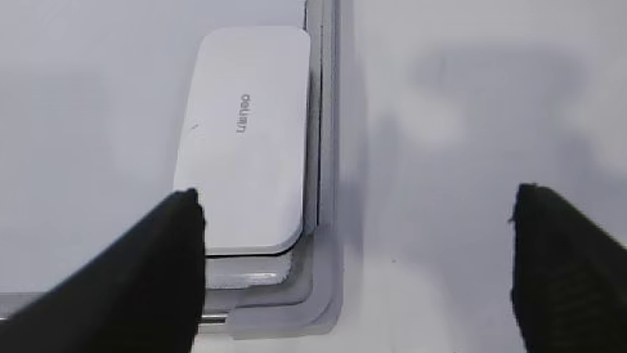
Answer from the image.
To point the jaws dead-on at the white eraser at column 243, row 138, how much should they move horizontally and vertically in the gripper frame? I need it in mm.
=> left 52 mm, then down 73 mm
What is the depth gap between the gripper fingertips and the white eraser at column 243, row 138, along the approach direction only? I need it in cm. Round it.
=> 17 cm
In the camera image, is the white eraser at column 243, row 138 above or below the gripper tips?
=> above
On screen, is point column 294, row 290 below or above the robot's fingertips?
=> below
